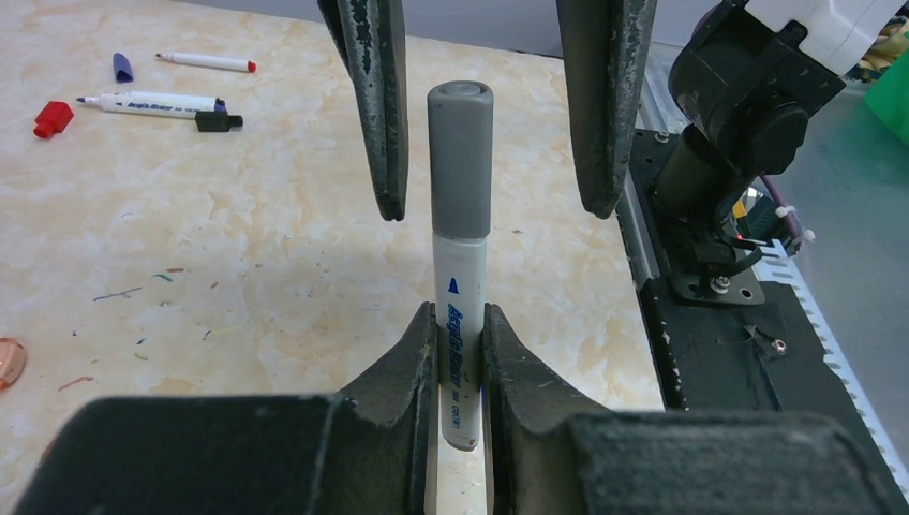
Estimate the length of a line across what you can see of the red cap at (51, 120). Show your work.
Physical size ≈ 3.4 cm
Opposite edges: (38, 137), (66, 103)
Apparent size = √((66 − 38)² + (137 − 103)²) = 44 px
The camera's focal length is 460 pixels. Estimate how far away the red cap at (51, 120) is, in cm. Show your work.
Distance from the camera = focal length × physical size / apparent size = 460 × 3.4 / 44 = 35.5 cm
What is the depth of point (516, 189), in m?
0.381
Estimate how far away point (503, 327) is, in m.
0.122
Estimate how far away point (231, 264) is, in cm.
29.6
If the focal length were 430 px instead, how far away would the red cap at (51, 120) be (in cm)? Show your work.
Distance from the camera = focal length × physical size / apparent size = 430 × 3.4 / 44 = 33.2 cm
